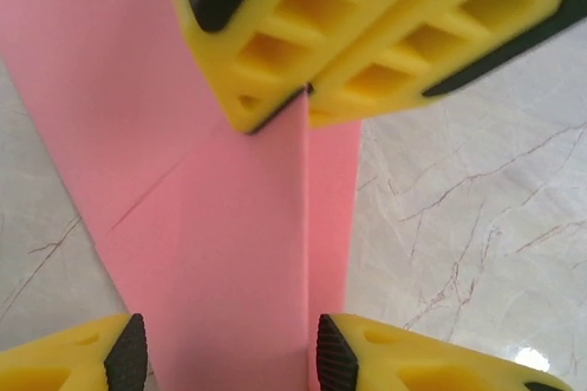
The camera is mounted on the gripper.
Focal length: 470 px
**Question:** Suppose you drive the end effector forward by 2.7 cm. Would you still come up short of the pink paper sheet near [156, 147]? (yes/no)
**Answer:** Yes

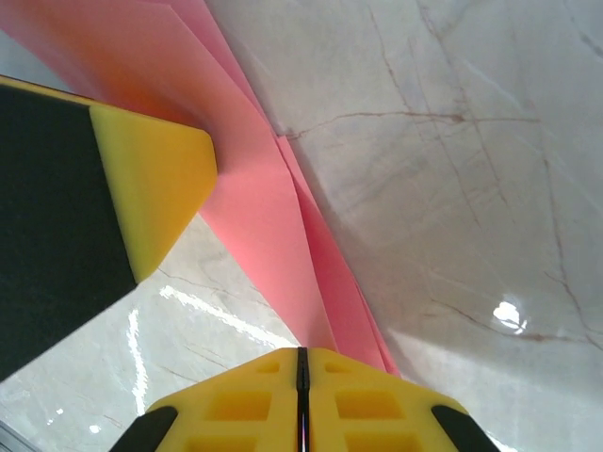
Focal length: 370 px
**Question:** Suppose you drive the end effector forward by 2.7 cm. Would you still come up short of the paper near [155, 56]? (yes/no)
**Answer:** Yes

